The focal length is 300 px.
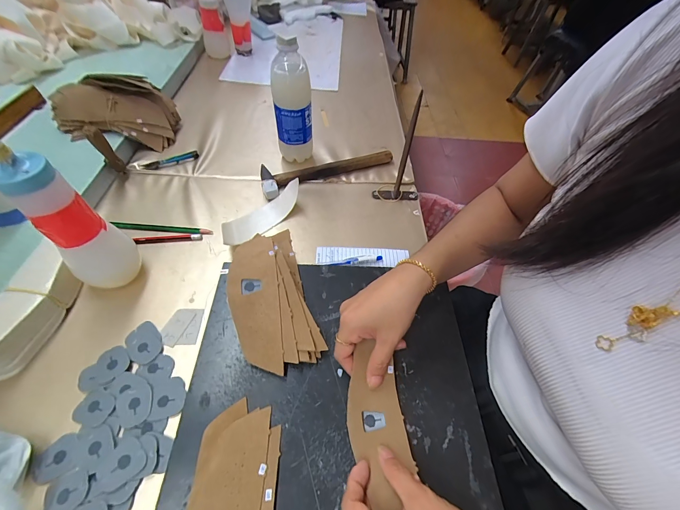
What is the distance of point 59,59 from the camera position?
667mm

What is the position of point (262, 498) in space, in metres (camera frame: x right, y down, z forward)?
(-0.066, 0.210, 0.257)

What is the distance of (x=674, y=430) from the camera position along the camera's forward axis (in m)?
0.16

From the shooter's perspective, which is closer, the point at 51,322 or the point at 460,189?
the point at 51,322

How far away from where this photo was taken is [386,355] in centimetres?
29.9

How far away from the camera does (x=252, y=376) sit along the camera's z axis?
0.32 meters

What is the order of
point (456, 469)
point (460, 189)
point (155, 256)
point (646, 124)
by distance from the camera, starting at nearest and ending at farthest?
point (646, 124)
point (456, 469)
point (155, 256)
point (460, 189)

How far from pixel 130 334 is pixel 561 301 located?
1.442ft

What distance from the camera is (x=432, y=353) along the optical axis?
1.143ft

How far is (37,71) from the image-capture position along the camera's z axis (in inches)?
24.66

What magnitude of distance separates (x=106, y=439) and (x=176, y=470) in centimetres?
8.6

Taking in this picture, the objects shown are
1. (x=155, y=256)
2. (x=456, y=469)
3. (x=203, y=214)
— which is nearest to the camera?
(x=456, y=469)

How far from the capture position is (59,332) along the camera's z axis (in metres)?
0.36

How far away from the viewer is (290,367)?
12.82 inches

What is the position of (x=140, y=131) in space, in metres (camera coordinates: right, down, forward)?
(-0.361, -0.224, 0.541)

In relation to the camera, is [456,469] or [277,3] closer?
[456,469]

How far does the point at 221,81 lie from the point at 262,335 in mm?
689

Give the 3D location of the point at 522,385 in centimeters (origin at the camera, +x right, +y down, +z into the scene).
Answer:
(17.9, 12.8, 29.3)

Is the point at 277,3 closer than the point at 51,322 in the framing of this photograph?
No

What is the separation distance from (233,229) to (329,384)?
0.26 metres

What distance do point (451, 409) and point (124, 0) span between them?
1094mm

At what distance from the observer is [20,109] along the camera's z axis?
0.58 metres

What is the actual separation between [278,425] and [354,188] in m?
0.39
